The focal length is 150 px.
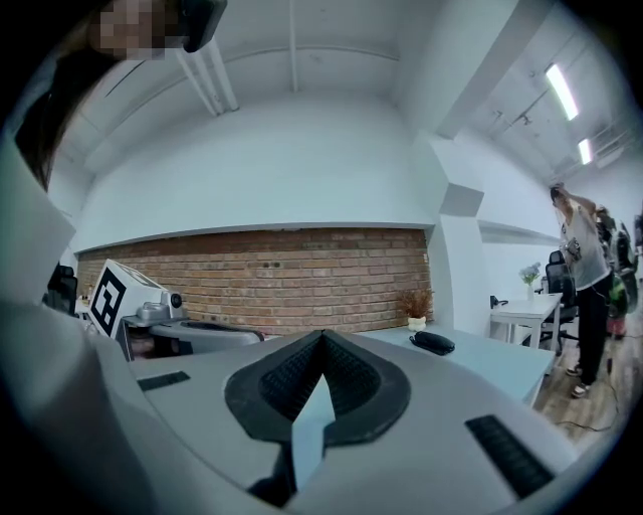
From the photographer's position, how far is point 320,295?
0.93 meters

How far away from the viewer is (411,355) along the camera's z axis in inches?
2.48

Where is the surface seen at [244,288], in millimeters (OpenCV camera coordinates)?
(-513, 203, 909)

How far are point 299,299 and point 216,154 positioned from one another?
1316 millimetres

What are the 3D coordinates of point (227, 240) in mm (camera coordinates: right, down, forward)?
(-674, -112, 956)

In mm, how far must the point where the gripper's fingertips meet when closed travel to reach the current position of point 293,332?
890

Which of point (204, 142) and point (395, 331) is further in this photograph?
point (204, 142)

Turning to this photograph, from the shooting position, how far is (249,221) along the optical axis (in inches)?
33.47

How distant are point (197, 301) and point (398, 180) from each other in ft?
5.48

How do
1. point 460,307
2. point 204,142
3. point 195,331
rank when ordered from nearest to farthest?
point 195,331 → point 460,307 → point 204,142

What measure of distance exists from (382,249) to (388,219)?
21.3 centimetres

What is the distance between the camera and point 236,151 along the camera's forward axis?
0.95 metres

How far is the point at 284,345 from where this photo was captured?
8.4cm

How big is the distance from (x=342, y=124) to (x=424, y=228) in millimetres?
1094

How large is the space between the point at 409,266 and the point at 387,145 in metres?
0.98

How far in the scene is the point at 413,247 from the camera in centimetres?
101.3

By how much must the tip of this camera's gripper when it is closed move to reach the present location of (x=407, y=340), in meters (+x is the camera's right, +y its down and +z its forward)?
(0.441, 0.381, 0.565)

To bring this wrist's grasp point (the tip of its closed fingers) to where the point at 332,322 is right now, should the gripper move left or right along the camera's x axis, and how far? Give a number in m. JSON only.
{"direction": "right", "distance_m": 0.058}

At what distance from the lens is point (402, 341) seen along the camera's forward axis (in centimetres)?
66.8

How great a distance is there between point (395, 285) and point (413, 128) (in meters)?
1.41

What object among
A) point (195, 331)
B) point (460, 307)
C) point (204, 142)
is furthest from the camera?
point (204, 142)

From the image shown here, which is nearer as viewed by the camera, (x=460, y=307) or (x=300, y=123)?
(x=460, y=307)

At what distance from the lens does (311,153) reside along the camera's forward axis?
0.96 m

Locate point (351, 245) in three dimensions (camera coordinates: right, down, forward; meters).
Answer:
(0.181, -0.072, 0.993)

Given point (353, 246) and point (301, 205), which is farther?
point (353, 246)

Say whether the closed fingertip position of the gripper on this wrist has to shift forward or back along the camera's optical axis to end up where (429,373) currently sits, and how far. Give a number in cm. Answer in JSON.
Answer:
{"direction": "back", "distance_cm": 6.3}

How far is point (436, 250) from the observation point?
0.92m
